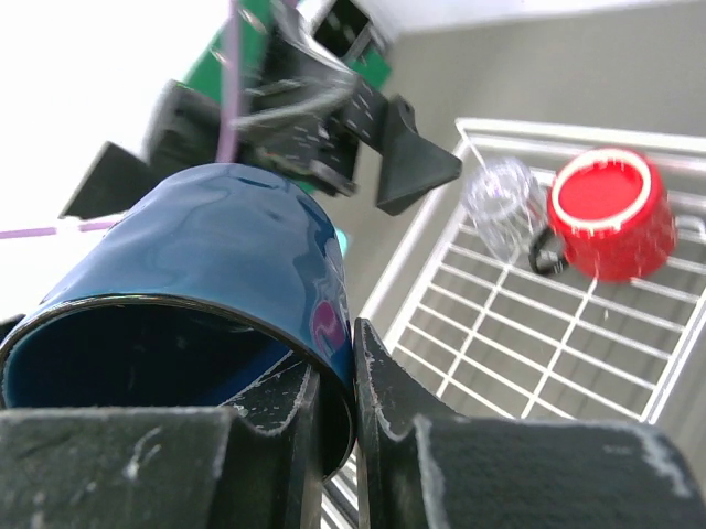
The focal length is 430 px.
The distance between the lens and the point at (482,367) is 0.469 m.
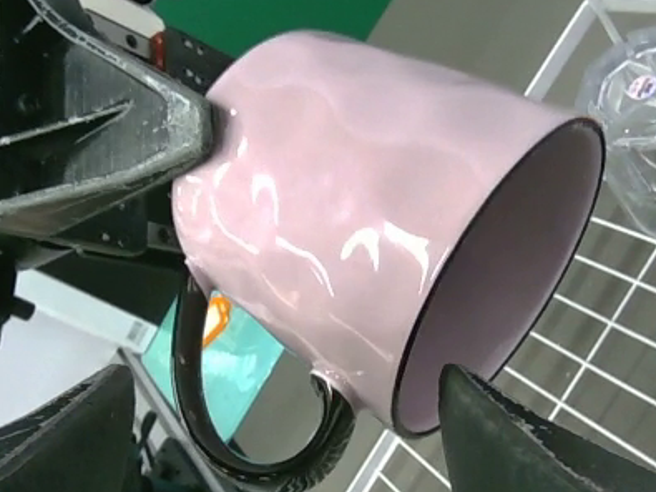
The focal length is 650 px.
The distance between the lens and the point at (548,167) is 0.175 m.
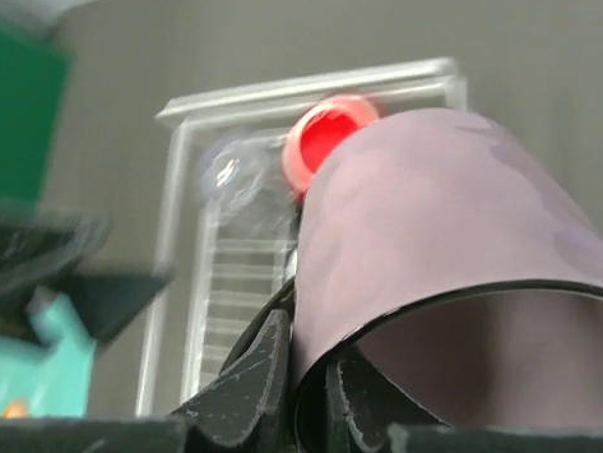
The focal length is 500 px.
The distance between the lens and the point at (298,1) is 0.595 m.
